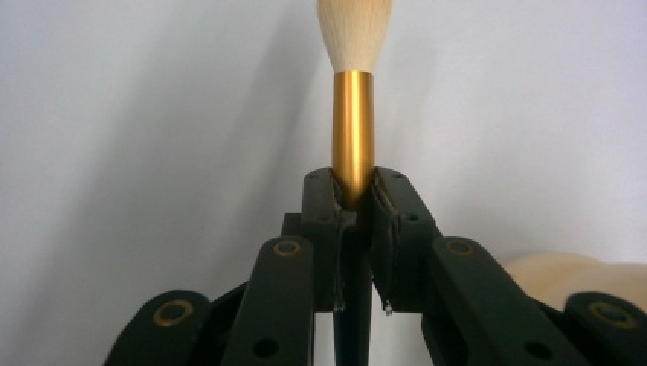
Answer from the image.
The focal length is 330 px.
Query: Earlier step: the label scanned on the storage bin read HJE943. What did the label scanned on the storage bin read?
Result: The label on the storage bin read HJE943.
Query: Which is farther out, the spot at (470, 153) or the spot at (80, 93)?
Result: the spot at (470, 153)
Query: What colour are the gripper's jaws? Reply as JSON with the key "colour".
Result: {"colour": "black"}
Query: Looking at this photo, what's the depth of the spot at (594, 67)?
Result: 187mm
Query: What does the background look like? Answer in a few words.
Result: A plain, pale white-grey surface
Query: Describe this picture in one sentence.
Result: A black robotic gripper holds a brush with pale bristles and a gold metal collar in front of a plain whitish background, with a cream-coloured rounded object partly visible at the right.
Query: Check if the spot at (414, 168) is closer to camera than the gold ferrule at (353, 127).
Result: no
